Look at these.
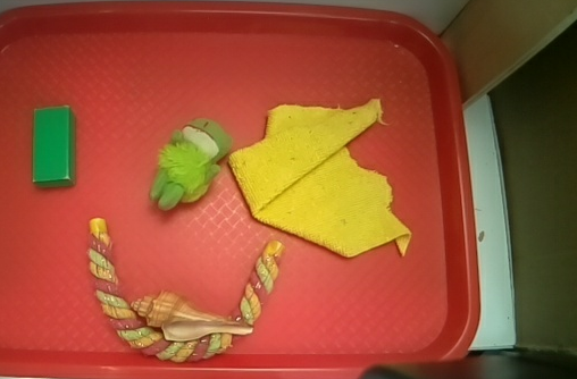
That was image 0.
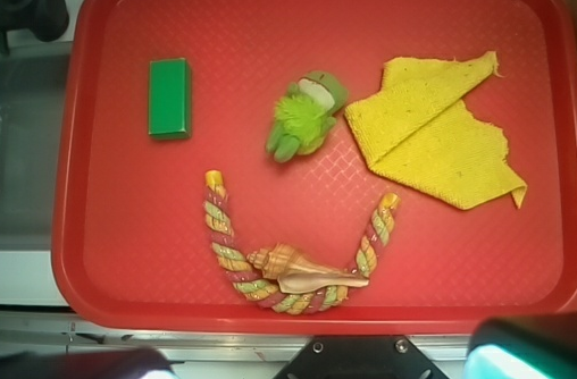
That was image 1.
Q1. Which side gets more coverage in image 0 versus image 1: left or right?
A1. right

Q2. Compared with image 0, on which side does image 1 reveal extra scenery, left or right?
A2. left

